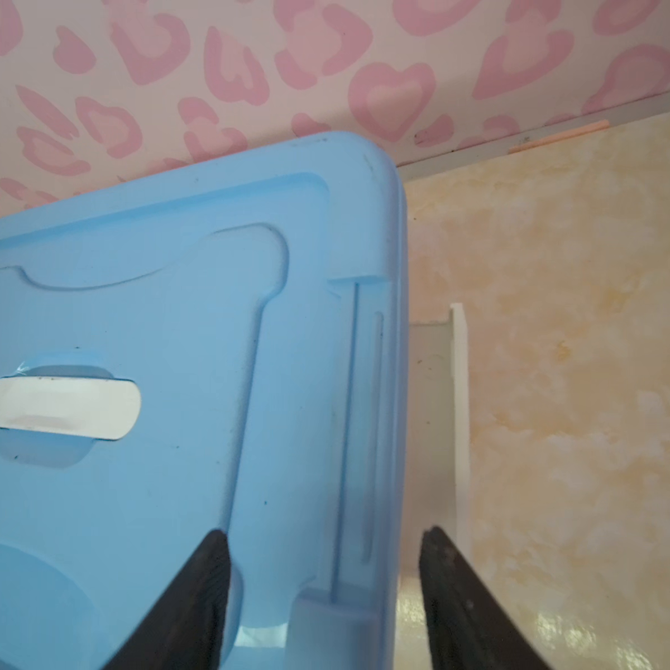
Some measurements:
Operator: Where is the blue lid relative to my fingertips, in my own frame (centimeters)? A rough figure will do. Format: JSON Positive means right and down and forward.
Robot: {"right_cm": -5, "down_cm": -3, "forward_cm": 10}
